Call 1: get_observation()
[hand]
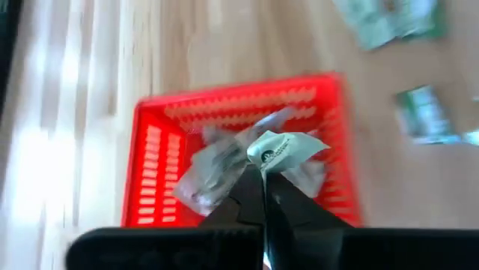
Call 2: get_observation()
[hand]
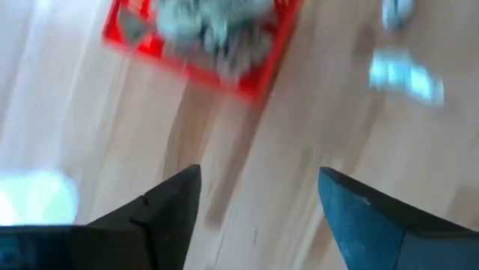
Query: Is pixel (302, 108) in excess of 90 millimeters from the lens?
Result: Yes
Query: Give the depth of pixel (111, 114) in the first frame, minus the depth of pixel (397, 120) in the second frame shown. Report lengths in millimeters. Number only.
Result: 53
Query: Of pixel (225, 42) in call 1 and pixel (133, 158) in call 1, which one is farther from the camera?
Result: pixel (225, 42) in call 1
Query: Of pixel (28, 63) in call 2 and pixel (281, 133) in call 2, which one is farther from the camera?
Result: pixel (28, 63) in call 2
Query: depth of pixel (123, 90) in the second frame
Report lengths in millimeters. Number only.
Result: 265
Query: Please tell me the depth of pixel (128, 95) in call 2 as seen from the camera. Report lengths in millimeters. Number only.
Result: 265
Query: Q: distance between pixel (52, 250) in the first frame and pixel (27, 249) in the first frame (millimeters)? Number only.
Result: 34
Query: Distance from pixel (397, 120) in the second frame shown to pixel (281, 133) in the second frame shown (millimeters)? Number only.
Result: 104
